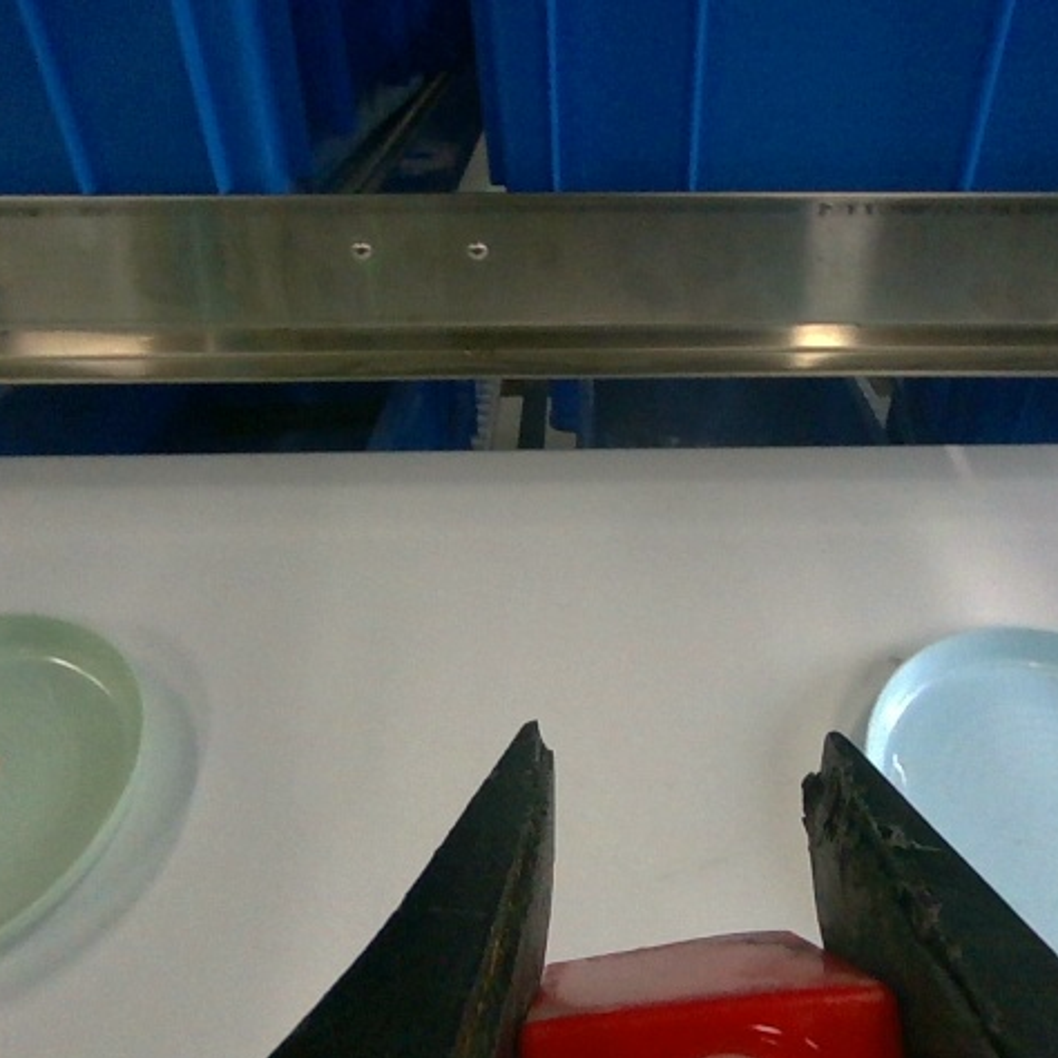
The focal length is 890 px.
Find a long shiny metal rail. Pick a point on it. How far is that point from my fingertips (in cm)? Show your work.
Where the fingertips would meet: at (678, 753), depth ≈ 10.1 cm
Long shiny metal rail: at (583, 286), depth ≈ 42.8 cm
Ahead = object depth − fingertip depth = 42.8 − 10.1 = 32.7 cm
Right of the fingertips ≈ -1.7 cm
Down from the fingertips ≈ -15.1 cm
Total distance = √(ahead² + right² + down²) = √(32.7² + (-1.7)² + (-15.1)²) = 36.1 cm
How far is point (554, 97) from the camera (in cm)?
38.5
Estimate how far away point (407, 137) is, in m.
0.52
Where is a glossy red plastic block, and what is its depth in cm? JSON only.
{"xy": [713, 1010], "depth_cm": 7.1}
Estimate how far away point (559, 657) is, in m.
0.47
